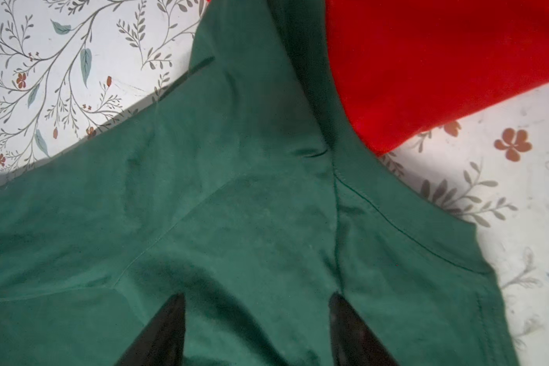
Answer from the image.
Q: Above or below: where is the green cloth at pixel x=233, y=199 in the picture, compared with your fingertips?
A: Above
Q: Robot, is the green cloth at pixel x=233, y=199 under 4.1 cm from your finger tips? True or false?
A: False
